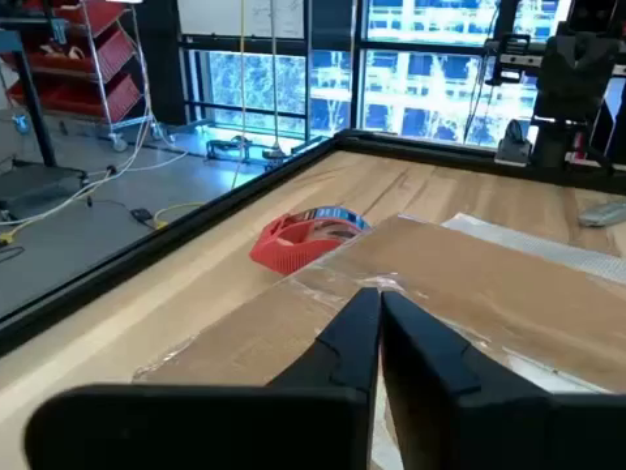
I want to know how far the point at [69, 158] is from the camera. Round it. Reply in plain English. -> The camera is separated from the point at [69, 158] by 11 ft.
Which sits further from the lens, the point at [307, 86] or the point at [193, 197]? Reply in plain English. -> Of the point at [193, 197] and the point at [307, 86], the camera is farther from the point at [307, 86].
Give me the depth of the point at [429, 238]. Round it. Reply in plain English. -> The range from the camera to the point at [429, 238] is 1 ft.
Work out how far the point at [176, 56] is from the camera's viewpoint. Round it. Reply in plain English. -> The camera is separated from the point at [176, 56] by 11 ft.
